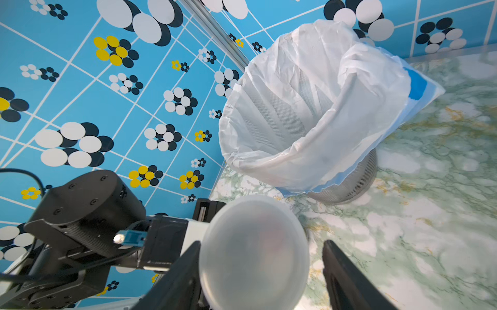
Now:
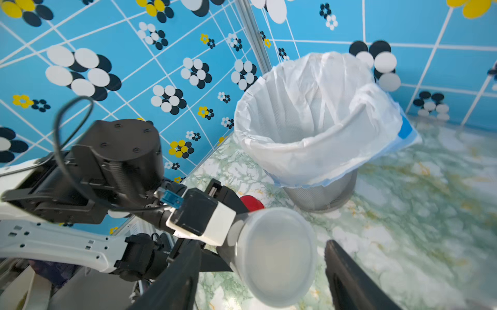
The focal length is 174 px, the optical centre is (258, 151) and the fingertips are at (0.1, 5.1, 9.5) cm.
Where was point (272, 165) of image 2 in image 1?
[273, 180]
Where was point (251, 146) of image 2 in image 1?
[241, 168]
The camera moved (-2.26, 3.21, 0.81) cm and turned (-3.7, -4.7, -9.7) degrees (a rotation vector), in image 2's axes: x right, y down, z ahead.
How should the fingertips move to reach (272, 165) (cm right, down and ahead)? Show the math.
In image 1: (273, 180)
Lens distortion: small, but non-square pixels can throw off triangulation
Depth ≈ 24.3 cm
Right of the camera ≈ 2.1 cm
Down from the camera ≈ 1.9 cm
From the fingertips = (right, down, depth) − fingertips = (2.1, 1.9, 24.3) − (0.1, 5.1, 9.5) = (2.0, -3.2, 14.8) cm
Between the fingers? no
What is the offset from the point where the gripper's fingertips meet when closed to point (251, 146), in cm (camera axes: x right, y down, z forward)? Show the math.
In image 1: (241, 168)
Lens distortion: small
With the camera's turn undone = (241, 168) rotated by (3.7, 4.7, 9.7) degrees = (254, 155)
Shift in y = 155 − 146 = 9 px, too small to triangulate
Depth ≈ 25.3 cm
Right of the camera = (x − centre x) × depth ÷ focal length = (251 − 258) × 25.3 ÷ 174 = -1.0 cm
Down from the camera = (y − centre y) × depth ÷ focal length = (146 − 151) × 25.3 ÷ 174 = -0.7 cm
From the fingertips = (right, down, depth) − fingertips = (-1.0, -0.7, 25.3) − (0.1, 5.1, 9.5) = (-1.1, -5.8, 15.8) cm
Between the fingers? no
